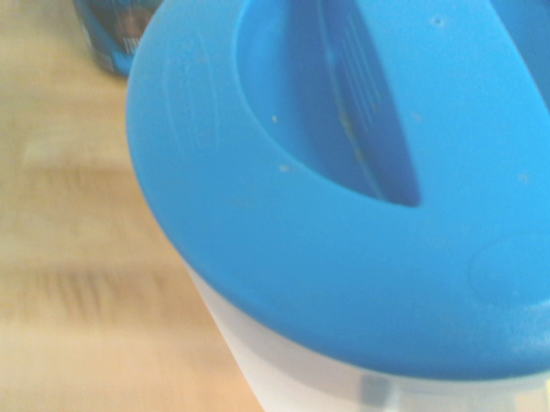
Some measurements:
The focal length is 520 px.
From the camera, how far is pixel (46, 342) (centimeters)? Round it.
39
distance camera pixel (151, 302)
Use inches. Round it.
16
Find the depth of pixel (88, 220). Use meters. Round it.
0.44
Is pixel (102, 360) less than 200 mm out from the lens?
No
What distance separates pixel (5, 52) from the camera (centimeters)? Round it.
54
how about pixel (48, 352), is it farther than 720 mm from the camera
No
